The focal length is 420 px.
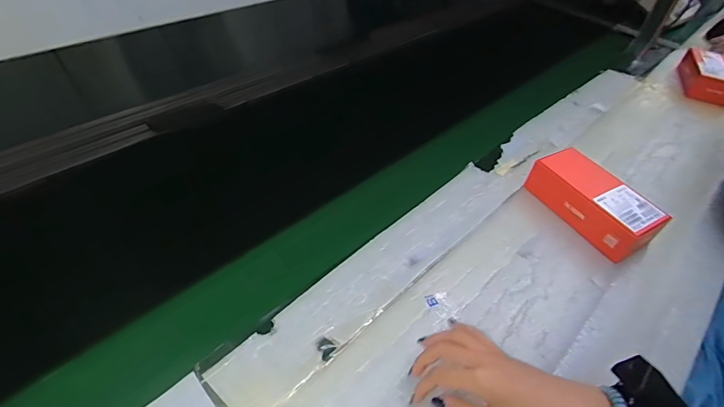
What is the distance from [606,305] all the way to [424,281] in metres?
0.253

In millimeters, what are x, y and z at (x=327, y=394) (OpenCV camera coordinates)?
(-35, 197, 429)

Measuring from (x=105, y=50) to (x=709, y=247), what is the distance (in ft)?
4.900

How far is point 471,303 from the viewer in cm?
53.5

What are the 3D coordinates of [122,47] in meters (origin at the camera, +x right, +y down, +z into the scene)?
(-0.705, -0.459, 1.223)

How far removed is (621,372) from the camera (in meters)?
0.375

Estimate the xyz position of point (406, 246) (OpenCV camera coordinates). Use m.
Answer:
(0.062, 0.060, 0.581)

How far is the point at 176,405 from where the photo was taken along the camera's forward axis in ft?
1.333

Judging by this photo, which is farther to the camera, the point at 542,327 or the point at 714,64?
the point at 714,64

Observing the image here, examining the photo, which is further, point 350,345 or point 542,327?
point 542,327

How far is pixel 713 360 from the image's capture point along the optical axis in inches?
28.92

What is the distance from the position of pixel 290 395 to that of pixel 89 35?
0.360 metres

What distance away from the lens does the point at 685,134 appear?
0.993 m

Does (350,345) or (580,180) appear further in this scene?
(580,180)

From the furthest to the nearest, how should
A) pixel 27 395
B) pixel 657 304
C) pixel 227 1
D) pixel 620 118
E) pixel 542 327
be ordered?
1. pixel 620 118
2. pixel 657 304
3. pixel 542 327
4. pixel 27 395
5. pixel 227 1

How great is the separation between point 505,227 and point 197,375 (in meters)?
0.458

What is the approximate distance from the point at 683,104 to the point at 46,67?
174.2 centimetres

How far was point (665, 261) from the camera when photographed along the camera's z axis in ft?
2.110

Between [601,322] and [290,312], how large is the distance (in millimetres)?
407

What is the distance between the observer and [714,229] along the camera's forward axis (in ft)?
2.357

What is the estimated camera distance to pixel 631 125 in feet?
3.137

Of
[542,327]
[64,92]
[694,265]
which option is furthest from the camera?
[64,92]

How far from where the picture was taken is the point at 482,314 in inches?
20.81
